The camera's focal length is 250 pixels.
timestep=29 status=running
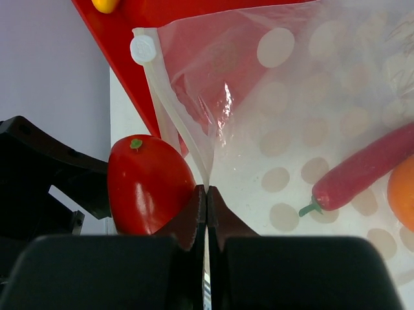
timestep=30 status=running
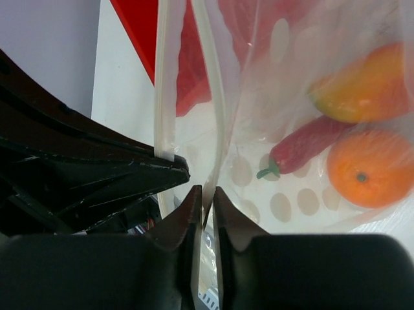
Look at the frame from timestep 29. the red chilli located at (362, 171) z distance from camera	25.9 cm
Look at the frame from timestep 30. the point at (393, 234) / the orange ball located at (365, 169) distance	9.1 cm
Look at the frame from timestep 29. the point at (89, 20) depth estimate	47.9 cm
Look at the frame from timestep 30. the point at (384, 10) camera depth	23.7 cm
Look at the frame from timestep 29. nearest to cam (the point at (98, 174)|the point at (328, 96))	The point at (98, 174)
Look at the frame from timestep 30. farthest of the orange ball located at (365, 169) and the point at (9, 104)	The orange ball located at (365, 169)
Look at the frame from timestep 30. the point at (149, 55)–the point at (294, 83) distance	20.4 cm
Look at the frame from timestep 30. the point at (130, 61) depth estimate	50.3 cm
